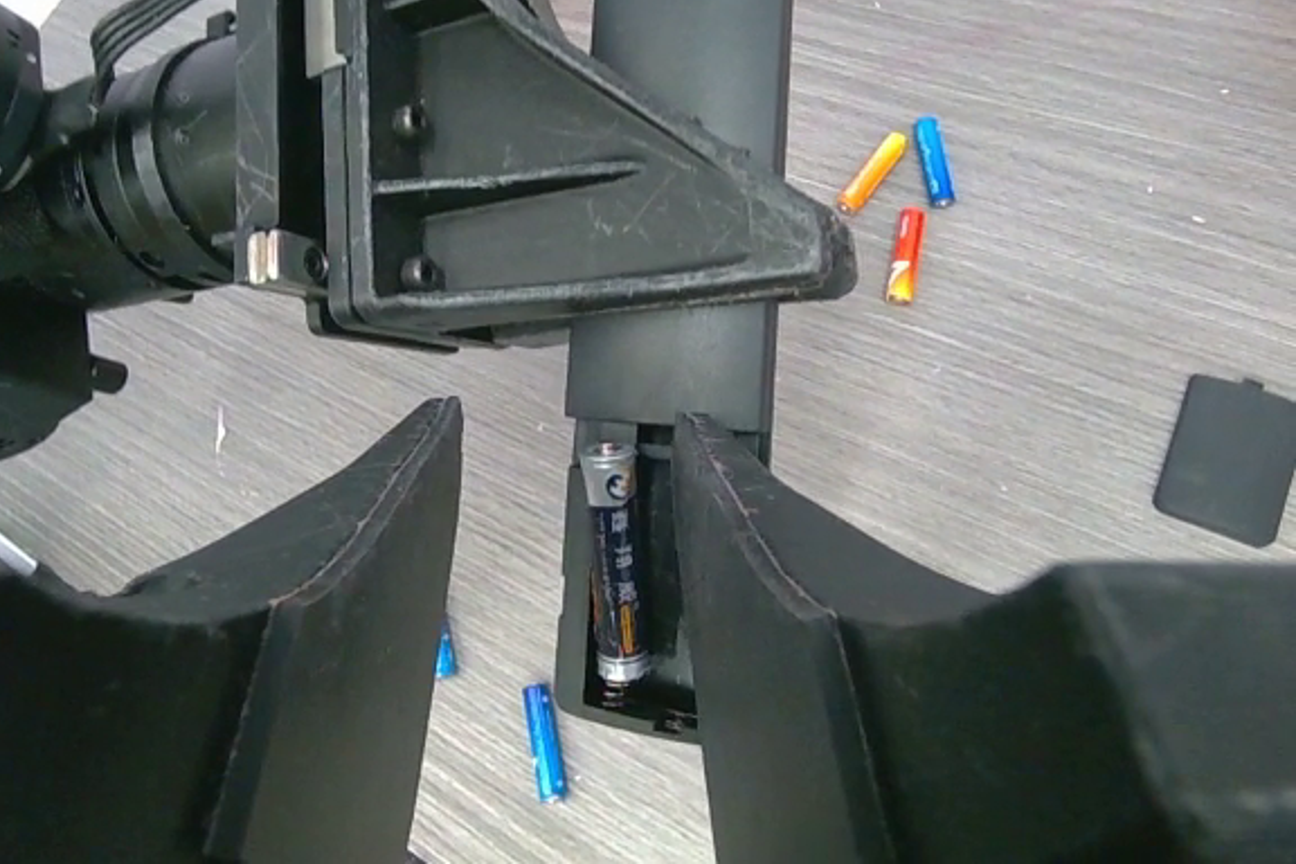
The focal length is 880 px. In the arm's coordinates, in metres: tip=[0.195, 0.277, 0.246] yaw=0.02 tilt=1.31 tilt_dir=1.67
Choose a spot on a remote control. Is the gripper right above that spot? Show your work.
Remote control: at (678, 77)
Going straight down, the gripper lands at: (582, 448)
Offset right in the picture ≈ 0.023 m
Offset up in the picture ≈ 0.063 m
Picture right, in the arm's axes = (cos(yaw), sin(yaw)) = (cos(0.02), sin(0.02)) = (1.000, 0.020)
Picture up, in the arm's axes = (-sin(yaw), cos(yaw)) = (-0.020, 1.000)
Move = offset right × picture right + offset up × picture up = 0.023 × (1.000, 0.020) + 0.063 × (-0.020, 1.000) = (0.022, 0.063) m
Goal = tip + move = (0.195, 0.277) + (0.022, 0.063) = (0.217, 0.340) m
Length of the move = √(0.022² + 0.063²) = 0.067 m
Lined up (within 0.02 m)? 0.067 ≥ 0.02, so no
